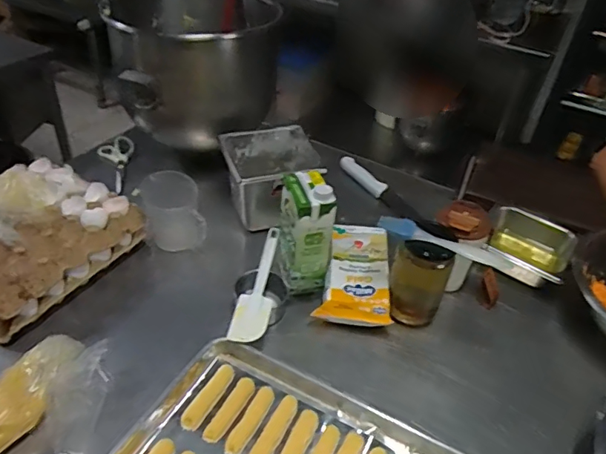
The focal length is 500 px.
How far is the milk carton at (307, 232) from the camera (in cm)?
83.9
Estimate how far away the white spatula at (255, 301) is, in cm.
81.6
